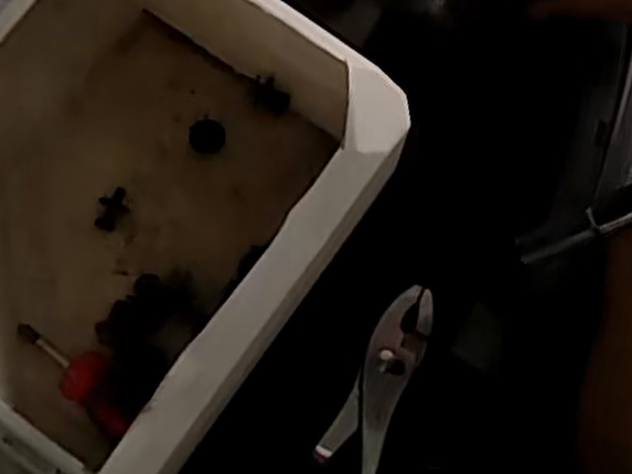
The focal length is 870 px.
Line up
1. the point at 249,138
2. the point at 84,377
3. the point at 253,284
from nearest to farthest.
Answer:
the point at 253,284
the point at 84,377
the point at 249,138

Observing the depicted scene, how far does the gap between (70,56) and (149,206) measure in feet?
0.309

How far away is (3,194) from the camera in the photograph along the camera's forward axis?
0.474 metres

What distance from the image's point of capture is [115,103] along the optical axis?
49.0 cm

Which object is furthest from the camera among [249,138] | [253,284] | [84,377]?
[249,138]

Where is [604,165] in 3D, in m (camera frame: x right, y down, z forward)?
(0.167, -0.041, 0.497)

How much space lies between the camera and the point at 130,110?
0.490 meters

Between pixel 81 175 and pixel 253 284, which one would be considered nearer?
pixel 253 284

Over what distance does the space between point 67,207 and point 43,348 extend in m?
0.078

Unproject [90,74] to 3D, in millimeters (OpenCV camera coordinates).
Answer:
(-125, -91, 490)

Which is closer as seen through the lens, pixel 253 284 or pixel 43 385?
pixel 253 284

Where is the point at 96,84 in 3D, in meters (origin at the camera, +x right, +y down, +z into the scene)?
(-0.123, -0.085, 0.491)

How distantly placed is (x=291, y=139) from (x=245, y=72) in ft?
0.159

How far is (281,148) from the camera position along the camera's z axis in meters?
0.483

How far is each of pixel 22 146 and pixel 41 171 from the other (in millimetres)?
17

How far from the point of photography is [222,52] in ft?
1.632

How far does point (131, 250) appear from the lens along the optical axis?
1.573 feet

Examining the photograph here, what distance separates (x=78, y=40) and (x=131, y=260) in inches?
4.98

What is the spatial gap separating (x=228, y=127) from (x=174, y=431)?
0.192m

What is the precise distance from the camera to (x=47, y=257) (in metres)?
0.474

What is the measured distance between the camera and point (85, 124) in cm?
48.7

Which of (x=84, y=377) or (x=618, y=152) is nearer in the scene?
(x=84, y=377)

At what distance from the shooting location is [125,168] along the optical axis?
1.594ft
